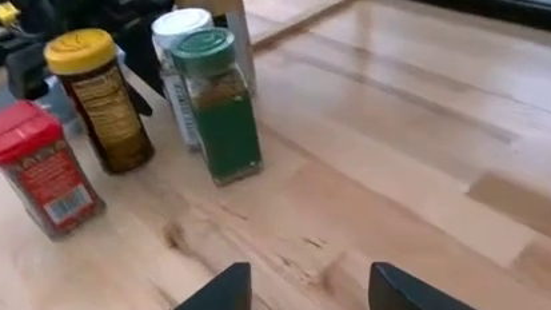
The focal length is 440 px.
<question>If the gripper must avoid moving toward the yellow-lidded jar at [80, 54], should it shift left or right in the camera image?</question>
<answer>right</answer>
<question>After the yellow-lidded jar at [80, 54] and the green-lid jar at [204, 55] trade places, the green-lid jar at [204, 55] ends up on which side of where it started in the image, left or right?</question>
<answer>left</answer>
